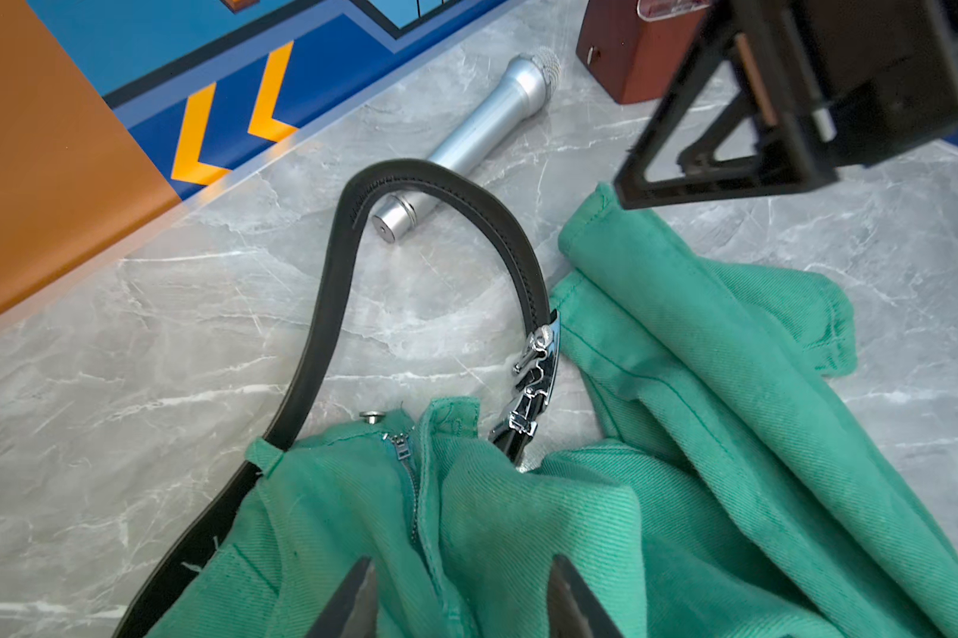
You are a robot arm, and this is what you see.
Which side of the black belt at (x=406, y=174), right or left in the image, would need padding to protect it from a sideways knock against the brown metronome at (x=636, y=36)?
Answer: right
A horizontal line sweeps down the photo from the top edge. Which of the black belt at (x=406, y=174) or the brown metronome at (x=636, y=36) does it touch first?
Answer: the brown metronome
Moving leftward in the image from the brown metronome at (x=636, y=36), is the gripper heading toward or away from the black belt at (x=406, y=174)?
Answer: toward
